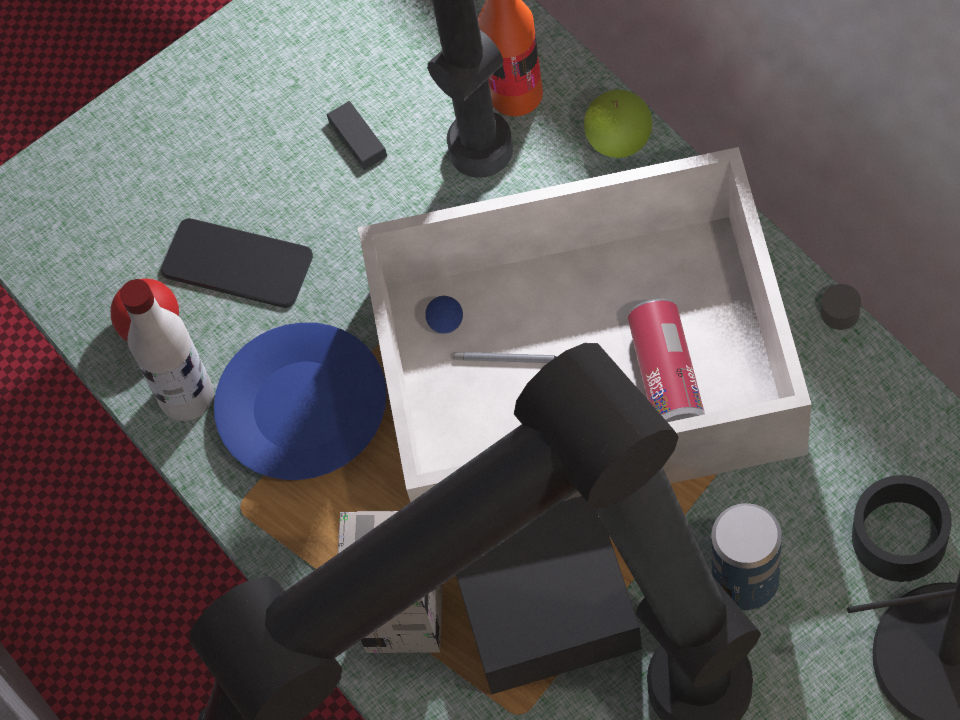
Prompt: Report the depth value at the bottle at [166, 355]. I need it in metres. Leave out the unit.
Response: 2.23

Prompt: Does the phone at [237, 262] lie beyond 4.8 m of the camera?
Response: no

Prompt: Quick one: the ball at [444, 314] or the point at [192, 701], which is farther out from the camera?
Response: point at [192, 701]

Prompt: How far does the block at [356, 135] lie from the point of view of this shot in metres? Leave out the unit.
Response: 2.48

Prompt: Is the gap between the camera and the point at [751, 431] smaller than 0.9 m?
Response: no

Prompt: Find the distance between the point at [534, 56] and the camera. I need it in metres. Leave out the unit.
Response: 2.41

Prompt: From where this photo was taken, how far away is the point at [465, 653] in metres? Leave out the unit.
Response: 2.21

